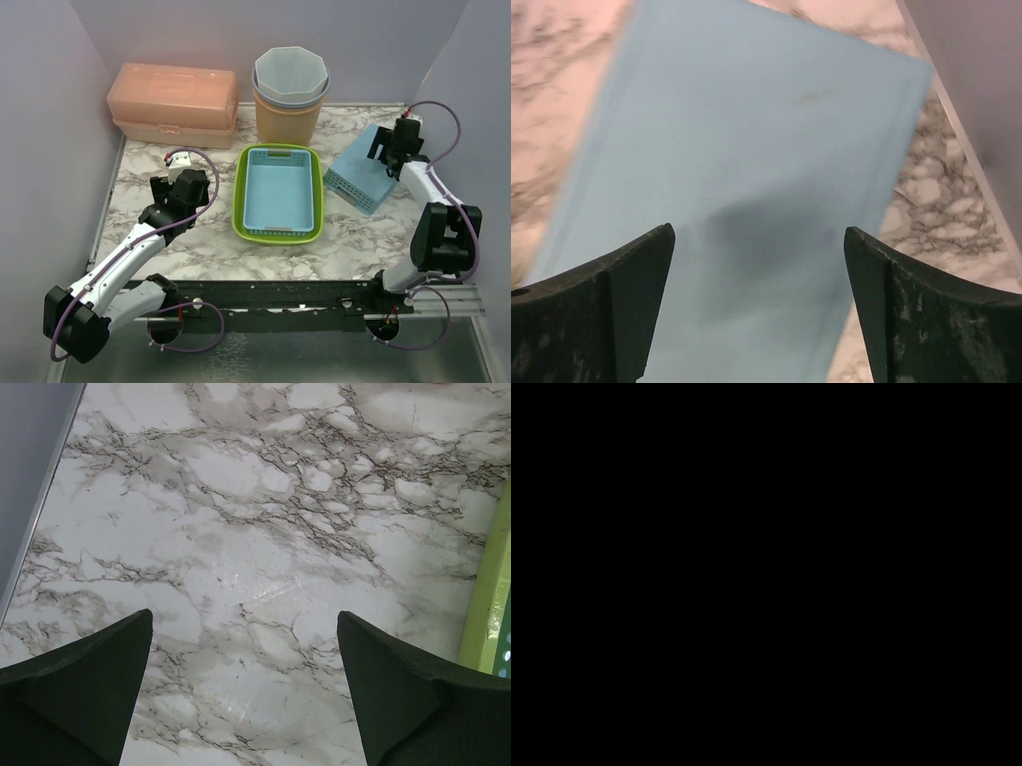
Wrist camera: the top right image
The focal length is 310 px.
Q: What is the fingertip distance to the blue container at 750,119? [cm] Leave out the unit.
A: 7.6
